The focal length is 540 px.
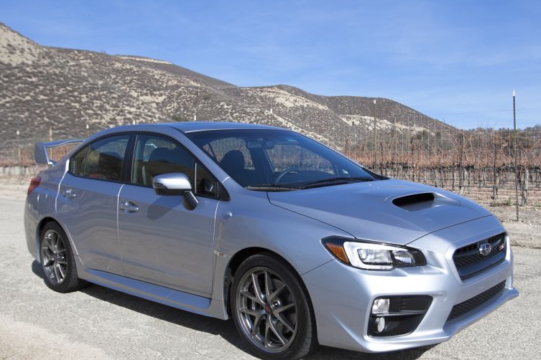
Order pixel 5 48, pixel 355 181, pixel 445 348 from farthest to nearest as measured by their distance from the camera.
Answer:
pixel 5 48 → pixel 355 181 → pixel 445 348

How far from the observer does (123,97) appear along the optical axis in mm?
72513

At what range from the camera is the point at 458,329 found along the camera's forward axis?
310 cm

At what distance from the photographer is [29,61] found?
2788 inches

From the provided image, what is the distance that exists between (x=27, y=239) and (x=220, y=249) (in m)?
3.21

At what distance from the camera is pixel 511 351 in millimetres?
3422

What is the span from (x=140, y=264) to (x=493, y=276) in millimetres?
2673

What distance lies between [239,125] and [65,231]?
6.59 ft

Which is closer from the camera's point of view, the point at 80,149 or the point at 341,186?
the point at 341,186

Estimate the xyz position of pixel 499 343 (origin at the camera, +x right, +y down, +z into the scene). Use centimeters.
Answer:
(158, 114, 356)

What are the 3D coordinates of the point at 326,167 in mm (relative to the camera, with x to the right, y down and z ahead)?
(468, -103, 4463)

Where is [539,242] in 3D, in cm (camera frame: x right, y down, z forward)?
(406, 93, 776)

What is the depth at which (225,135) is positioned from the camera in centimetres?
447

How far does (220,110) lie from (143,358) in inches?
2709

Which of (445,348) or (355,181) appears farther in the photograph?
(355,181)

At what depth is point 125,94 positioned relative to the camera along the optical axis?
74.6 metres

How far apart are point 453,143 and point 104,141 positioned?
19806mm

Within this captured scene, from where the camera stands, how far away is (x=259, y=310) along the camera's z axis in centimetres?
356

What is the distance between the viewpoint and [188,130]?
4510 millimetres

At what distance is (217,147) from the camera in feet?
14.0

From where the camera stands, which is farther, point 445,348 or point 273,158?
point 273,158

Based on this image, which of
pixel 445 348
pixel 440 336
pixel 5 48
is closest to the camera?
pixel 440 336

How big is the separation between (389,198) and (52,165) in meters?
4.05
